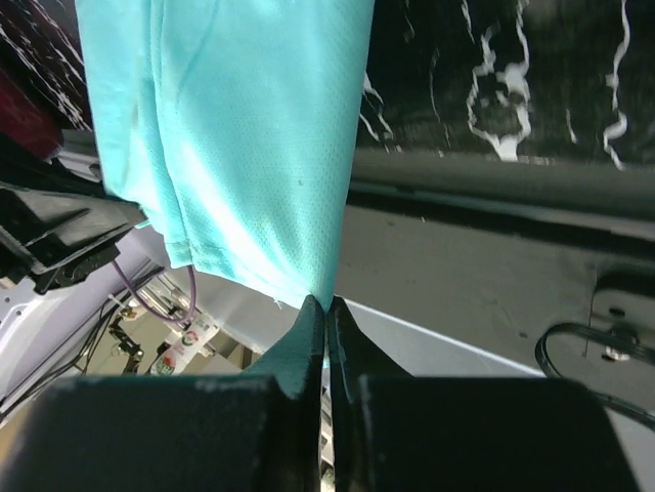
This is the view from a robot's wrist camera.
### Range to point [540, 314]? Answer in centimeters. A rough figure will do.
The camera is 22 cm from point [540, 314].

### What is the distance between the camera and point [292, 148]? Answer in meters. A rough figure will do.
It's about 0.16 m away.

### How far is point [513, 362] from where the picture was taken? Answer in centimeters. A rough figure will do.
Roughly 27 cm.

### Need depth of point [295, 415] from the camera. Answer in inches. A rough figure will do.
Looks like 2 in.

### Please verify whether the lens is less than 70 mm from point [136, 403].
yes

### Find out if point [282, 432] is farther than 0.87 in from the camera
yes

